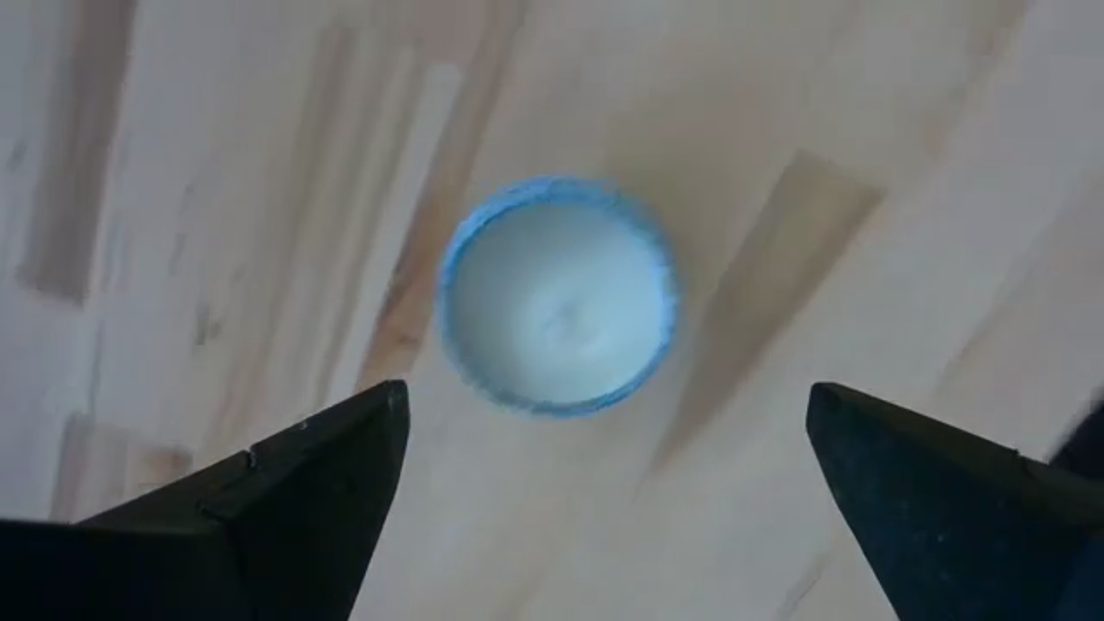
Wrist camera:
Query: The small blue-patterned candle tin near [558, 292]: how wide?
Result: 6.5 centimetres
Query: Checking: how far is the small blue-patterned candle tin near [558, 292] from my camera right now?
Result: 15.3 centimetres
